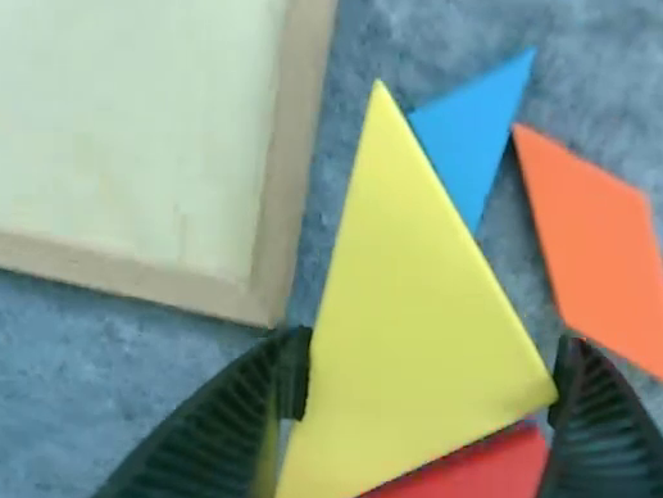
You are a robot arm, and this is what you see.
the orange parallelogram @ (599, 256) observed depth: 13.1 cm
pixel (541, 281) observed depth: 14.4 cm
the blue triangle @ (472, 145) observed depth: 13.3 cm
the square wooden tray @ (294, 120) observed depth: 14.4 cm
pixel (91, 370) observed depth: 16.9 cm
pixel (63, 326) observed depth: 16.8 cm
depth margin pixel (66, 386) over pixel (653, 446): 8.4 cm
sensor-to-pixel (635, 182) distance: 13.5 cm
